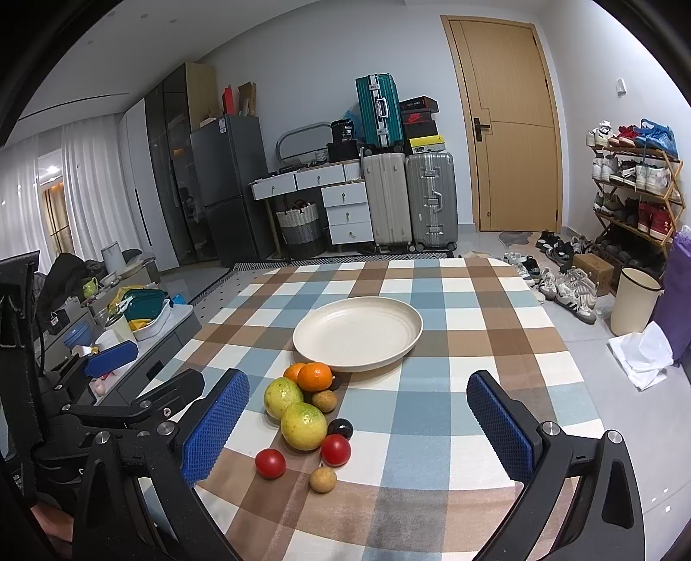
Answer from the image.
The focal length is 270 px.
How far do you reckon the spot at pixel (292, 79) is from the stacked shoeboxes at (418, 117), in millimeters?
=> approx. 1395 mm
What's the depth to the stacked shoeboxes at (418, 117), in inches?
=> approx. 65.7 in
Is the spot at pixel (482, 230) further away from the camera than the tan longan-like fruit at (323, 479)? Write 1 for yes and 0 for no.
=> 1
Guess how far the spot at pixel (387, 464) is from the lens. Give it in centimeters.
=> approx. 23.0 cm
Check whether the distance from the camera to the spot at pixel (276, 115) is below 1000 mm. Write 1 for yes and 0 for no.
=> 0
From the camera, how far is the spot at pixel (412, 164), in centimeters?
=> approx. 172.9 cm
